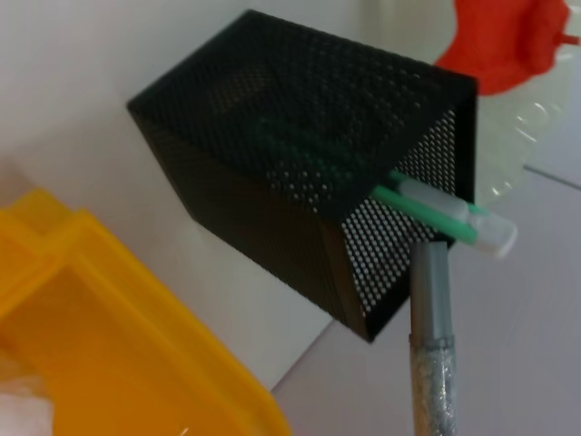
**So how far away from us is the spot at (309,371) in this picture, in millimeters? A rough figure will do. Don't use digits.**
Three hundred ninety-four millimetres

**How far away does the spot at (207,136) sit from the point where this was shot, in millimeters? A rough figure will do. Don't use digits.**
One hundred eighty-nine millimetres

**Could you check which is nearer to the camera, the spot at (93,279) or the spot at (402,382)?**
The spot at (93,279)

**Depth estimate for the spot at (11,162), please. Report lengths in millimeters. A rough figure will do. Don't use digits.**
One hundred ninety-one millimetres

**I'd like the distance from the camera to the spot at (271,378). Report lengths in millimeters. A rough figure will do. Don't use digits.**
Three hundred eighty-five millimetres

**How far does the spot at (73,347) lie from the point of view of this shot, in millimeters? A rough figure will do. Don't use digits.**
Two hundred forty-one millimetres

